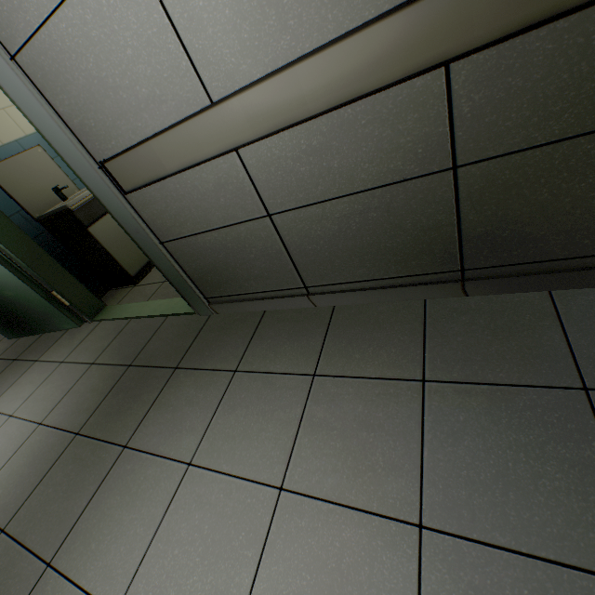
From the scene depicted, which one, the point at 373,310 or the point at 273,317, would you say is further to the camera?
the point at 273,317

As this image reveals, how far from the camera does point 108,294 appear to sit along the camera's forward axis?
3.46 meters

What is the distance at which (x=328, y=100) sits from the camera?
39.8 inches

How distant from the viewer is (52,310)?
113 inches

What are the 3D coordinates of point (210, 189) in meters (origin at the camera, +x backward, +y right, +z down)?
(-1.47, -0.43, -0.53)

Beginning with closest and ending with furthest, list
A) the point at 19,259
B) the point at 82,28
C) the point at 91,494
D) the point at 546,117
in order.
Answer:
the point at 546,117
the point at 82,28
the point at 91,494
the point at 19,259

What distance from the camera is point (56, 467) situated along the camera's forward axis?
172cm

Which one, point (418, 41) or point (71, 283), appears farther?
point (71, 283)

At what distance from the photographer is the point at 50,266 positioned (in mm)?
2746

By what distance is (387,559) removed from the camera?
882mm

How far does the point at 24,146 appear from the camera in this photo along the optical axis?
2.95m

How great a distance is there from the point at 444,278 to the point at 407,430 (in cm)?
74

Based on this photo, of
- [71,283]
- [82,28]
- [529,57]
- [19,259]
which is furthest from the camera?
[71,283]

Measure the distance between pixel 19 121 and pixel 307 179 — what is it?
11.3 ft

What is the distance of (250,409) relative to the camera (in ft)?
4.83

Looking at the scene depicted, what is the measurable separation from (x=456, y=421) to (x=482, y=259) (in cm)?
70

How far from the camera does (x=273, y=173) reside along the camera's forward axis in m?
1.31

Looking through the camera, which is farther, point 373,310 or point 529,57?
point 373,310

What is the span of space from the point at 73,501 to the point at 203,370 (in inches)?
33.8

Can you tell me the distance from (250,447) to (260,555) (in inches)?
15.1

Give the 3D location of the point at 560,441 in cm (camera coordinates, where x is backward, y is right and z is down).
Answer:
(-92, 81, 44)

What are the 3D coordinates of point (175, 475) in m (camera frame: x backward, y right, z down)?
(-1.37, -0.56, 0.82)

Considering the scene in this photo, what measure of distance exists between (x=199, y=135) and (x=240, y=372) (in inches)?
46.9
